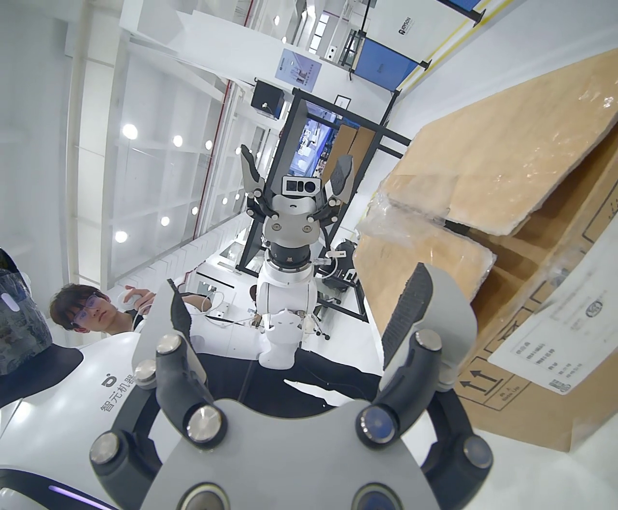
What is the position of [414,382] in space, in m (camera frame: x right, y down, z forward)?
(0.034, 0.035, 0.066)

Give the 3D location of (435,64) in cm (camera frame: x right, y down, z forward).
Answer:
(164.5, -229.0, 247.0)

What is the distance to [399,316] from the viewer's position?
8.9 centimetres

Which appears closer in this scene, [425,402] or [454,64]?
[425,402]

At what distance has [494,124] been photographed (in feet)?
0.552

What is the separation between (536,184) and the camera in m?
0.115

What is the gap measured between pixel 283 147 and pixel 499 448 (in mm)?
1010

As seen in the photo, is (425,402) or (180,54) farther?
(180,54)

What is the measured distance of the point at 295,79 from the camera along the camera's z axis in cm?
328.0

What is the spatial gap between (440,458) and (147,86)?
469.5 centimetres

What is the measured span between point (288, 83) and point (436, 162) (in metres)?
3.972

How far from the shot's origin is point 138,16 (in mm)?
2449

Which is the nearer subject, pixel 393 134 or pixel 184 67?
pixel 393 134

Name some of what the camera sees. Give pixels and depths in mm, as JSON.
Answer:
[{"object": "box", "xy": [507, 159], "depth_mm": 142}]

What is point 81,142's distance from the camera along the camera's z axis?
2.967 metres

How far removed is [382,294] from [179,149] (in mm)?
5137

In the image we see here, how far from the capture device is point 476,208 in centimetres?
15.3

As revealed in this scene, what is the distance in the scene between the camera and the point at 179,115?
4.021 metres
